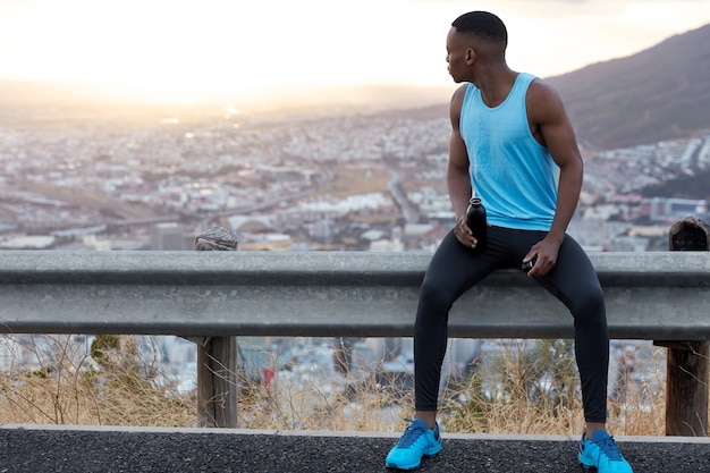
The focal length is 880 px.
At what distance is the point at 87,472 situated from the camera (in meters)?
2.84

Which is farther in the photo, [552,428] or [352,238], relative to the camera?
[352,238]

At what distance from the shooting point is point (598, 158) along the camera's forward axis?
39.1 metres

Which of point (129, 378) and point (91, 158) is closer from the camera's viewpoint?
point (129, 378)

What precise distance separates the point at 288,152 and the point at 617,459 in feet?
138

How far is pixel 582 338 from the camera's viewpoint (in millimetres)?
2857

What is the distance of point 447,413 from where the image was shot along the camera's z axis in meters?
4.46

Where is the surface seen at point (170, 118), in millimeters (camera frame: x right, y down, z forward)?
(-9904, -6339, 47156)

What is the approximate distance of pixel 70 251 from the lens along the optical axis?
3207mm

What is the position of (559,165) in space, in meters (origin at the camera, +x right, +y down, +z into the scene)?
(0.71, -0.25, 3.05)

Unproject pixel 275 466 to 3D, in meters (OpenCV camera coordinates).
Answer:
(-0.26, 0.75, 2.87)

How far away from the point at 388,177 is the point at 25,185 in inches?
629

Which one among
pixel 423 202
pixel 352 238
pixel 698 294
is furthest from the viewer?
pixel 423 202

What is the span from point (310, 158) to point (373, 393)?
132ft

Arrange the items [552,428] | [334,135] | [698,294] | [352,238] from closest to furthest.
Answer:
[698,294], [552,428], [352,238], [334,135]

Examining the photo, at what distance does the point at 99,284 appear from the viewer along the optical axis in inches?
125

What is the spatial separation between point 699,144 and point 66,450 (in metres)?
38.8

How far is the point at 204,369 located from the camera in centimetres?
345

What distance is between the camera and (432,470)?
283 centimetres

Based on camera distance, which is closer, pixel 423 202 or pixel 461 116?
pixel 461 116

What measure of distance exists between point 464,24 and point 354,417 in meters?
1.73

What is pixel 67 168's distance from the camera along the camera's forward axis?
131 ft

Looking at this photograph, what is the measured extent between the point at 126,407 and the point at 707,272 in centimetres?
249
